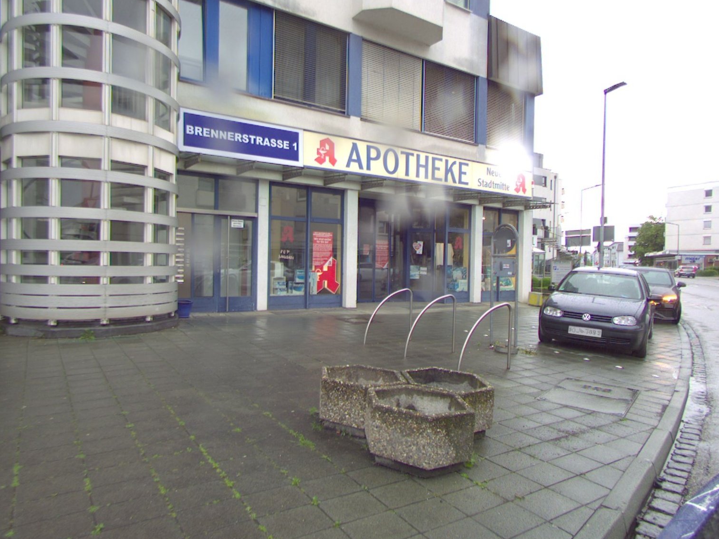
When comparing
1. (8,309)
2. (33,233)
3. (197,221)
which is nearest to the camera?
(8,309)

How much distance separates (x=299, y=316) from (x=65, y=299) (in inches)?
188

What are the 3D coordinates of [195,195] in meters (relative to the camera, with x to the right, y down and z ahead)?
(-4.13, -1.79, 11.66)

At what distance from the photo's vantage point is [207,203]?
11846mm

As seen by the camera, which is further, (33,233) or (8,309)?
(33,233)

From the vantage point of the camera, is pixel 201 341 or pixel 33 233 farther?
pixel 33 233

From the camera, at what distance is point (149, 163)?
764 centimetres

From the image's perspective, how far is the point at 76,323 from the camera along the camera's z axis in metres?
7.01

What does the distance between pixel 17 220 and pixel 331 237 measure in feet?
23.1

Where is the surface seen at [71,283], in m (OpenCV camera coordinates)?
(-5.14, 0.23, 8.08)

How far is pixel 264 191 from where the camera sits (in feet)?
36.6

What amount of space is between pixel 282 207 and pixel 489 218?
26.2 ft

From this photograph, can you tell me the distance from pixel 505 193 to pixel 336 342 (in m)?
10.6

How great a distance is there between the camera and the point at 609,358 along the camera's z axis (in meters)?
7.89

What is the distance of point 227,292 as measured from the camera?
12201mm

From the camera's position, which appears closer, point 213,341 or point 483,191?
point 213,341

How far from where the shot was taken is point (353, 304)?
12593 mm

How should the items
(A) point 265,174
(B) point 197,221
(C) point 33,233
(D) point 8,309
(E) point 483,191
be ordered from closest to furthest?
1. (D) point 8,309
2. (C) point 33,233
3. (B) point 197,221
4. (A) point 265,174
5. (E) point 483,191

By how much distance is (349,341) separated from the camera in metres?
7.68

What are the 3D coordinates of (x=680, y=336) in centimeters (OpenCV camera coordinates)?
(691, 138, 1087)

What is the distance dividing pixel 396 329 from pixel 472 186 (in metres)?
7.14

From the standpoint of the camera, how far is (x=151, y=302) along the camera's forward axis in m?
7.69

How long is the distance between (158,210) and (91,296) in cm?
293
